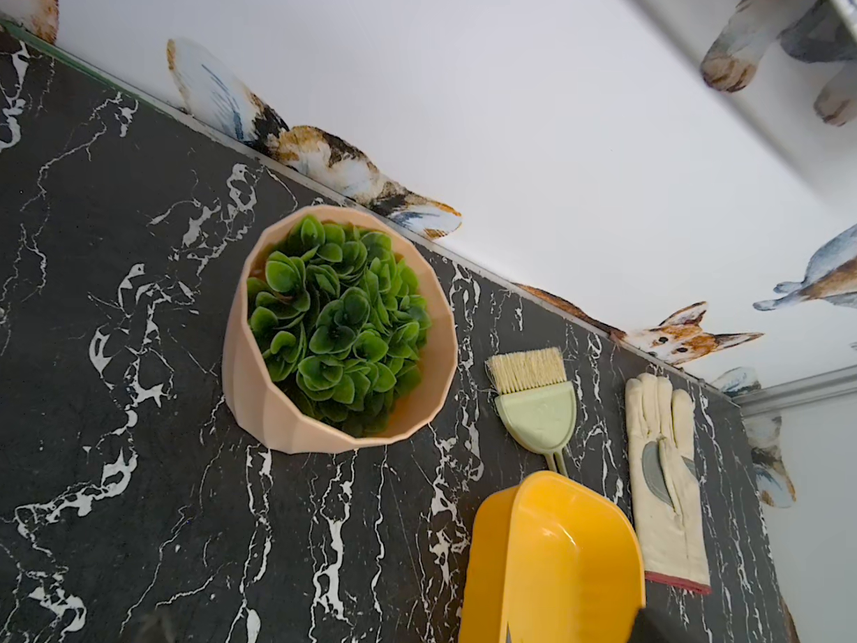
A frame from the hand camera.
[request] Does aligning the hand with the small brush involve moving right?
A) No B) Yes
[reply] B
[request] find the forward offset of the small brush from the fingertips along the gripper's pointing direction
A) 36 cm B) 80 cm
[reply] A
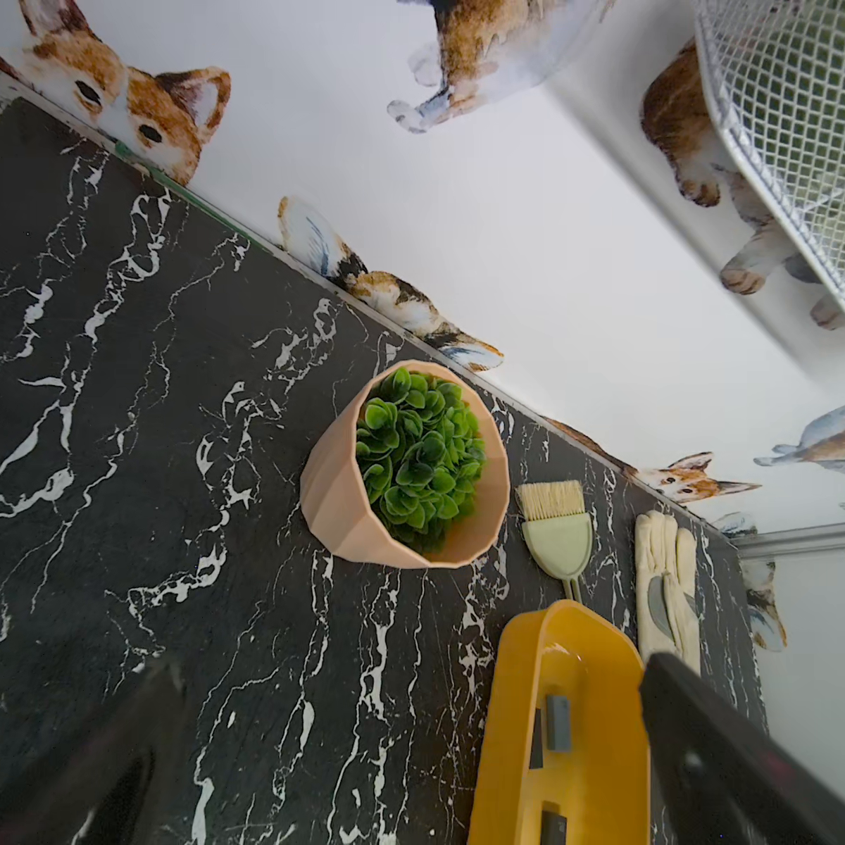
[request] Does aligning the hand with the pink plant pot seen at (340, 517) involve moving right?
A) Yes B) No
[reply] B
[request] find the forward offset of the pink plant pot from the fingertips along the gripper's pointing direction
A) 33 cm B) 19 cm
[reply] B
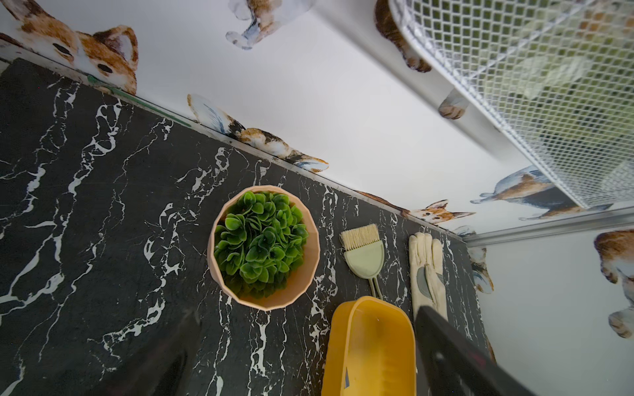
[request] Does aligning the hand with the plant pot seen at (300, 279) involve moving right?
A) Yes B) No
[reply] B
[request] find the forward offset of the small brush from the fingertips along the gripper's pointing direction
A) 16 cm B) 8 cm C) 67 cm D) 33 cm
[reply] D
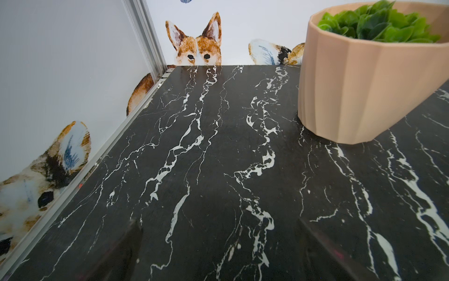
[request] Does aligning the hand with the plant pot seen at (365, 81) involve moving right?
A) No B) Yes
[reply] B
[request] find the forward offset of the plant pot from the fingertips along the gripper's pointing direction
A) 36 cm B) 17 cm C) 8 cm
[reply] C
